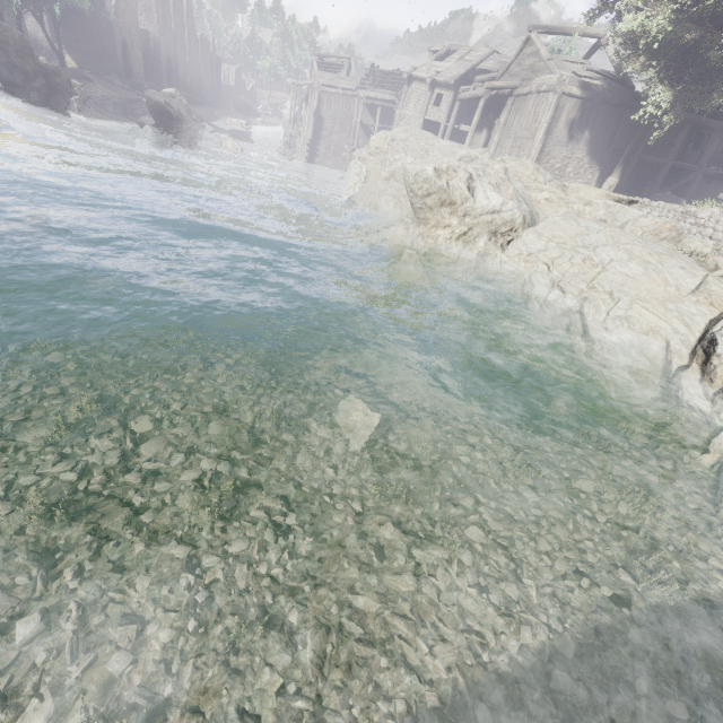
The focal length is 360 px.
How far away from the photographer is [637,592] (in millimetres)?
3613

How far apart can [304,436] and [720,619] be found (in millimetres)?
4618

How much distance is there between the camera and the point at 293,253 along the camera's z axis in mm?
11602

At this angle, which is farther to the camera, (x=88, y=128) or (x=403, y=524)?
(x=88, y=128)

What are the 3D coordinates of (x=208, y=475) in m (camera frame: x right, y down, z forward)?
(-1.59, 1.18, 3.76)

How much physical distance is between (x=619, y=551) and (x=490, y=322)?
255 inches

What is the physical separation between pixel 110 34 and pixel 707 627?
63.6 m

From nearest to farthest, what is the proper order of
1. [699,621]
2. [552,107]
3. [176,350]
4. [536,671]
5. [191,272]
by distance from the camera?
[536,671] → [699,621] → [176,350] → [191,272] → [552,107]

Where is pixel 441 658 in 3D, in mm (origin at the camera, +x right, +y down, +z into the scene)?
(639, 2381, 2902)

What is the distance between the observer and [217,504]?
367 centimetres

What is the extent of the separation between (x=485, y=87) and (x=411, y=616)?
30.2m

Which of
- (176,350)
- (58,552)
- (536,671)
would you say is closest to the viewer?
(536,671)

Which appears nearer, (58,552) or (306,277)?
(58,552)

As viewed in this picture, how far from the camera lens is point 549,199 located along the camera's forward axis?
12758 millimetres

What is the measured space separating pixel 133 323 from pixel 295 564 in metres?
5.03

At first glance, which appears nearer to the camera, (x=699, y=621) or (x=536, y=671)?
(x=536, y=671)

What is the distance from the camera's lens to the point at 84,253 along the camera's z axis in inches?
324

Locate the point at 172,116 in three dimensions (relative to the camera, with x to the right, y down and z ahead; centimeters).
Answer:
(-1357, -1754, 2592)

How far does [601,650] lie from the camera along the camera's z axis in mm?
3098

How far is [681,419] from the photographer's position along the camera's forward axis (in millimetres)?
5984

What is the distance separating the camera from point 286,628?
2.91m

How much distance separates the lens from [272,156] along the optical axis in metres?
31.7

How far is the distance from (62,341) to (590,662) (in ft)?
24.3
